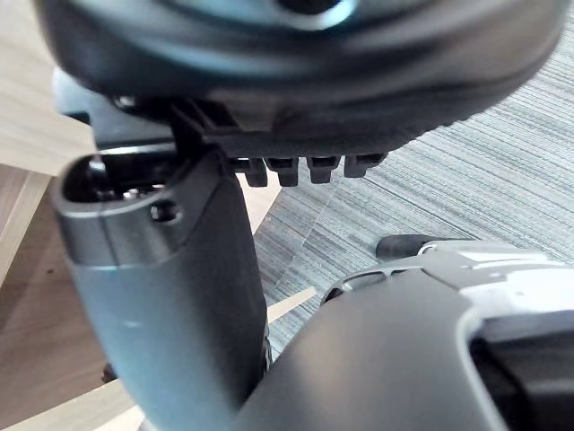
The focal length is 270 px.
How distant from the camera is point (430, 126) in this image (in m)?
0.062

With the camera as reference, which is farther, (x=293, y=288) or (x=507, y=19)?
(x=293, y=288)

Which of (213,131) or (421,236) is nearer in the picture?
(213,131)

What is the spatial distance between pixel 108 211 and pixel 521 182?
0.668 m

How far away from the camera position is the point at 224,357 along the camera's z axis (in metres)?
0.066

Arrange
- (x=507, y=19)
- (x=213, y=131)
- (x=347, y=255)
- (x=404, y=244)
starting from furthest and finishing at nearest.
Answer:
(x=347, y=255) → (x=404, y=244) → (x=213, y=131) → (x=507, y=19)

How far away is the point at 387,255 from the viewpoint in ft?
1.801

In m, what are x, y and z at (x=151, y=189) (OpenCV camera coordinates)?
(-0.029, -0.006, 0.056)

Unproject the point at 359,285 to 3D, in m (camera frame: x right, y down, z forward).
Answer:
(0.024, 0.024, 0.100)

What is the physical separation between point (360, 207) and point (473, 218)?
217 millimetres

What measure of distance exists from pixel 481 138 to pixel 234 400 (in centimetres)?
65.2

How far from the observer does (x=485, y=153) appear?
0.541 metres

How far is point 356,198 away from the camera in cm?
60.8

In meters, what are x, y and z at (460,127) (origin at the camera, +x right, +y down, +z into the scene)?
(0.344, -0.189, 0.558)

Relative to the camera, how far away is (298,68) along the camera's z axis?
0.146 feet

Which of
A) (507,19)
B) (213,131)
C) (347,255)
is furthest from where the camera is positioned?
(347,255)

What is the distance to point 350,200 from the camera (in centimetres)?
61.2

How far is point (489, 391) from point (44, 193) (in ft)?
1.092

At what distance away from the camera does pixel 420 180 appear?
1.876 feet

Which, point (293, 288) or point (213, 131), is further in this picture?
point (293, 288)

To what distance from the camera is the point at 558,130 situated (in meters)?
0.509

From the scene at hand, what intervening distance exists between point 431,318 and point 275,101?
56 millimetres

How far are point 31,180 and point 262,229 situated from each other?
0.461 m
